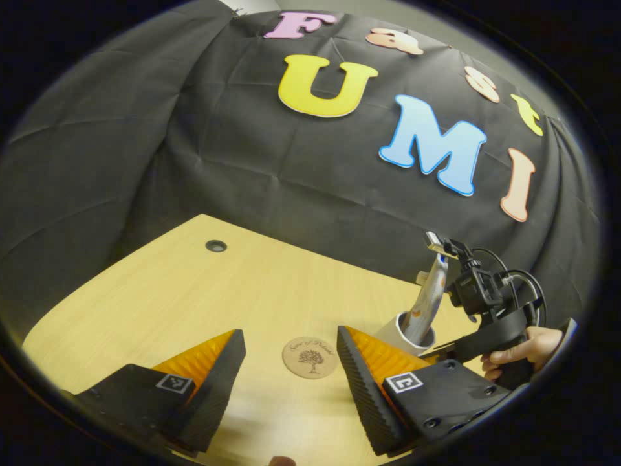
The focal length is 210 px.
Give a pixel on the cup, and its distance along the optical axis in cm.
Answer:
(392,333), 29.0 cm

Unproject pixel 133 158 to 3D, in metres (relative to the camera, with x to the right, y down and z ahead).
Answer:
(-0.740, -0.373, 0.587)

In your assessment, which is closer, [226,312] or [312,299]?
[226,312]

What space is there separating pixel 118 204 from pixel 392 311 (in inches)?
44.27

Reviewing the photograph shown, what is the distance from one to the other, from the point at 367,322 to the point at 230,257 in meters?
0.393

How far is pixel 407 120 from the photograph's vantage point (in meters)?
0.584

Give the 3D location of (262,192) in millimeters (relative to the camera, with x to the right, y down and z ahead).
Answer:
(-180, -175, 753)

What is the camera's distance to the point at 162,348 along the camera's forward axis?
21.3 centimetres

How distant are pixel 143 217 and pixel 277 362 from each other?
3.421ft

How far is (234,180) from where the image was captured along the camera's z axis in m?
0.755

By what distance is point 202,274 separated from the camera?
41.6 centimetres

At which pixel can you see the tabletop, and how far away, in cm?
(169, 291), 33.1 cm

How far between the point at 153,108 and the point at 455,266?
1.499m

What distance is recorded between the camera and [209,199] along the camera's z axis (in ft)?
2.626

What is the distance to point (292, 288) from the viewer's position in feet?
1.589

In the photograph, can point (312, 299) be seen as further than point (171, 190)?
No

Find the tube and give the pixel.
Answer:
(428, 298)

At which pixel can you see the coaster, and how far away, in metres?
[310, 356], 0.299 metres

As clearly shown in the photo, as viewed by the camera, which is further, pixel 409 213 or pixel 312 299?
pixel 409 213

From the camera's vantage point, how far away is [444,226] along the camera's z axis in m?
0.668

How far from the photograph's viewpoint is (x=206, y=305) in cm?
34.2
